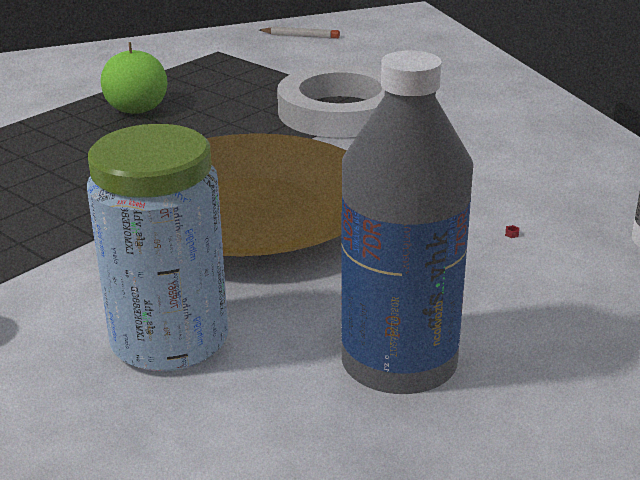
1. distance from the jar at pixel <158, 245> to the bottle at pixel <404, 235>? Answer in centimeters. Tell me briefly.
13.2 centimetres
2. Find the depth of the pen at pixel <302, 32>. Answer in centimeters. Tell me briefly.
It's 108.5 centimetres away.
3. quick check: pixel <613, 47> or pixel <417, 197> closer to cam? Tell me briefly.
The nearer one is pixel <417, 197>.
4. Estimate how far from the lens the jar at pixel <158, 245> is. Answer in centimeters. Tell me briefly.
That's 52.2 centimetres.
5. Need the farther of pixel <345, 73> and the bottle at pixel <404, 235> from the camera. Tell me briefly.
The more distant is pixel <345, 73>.
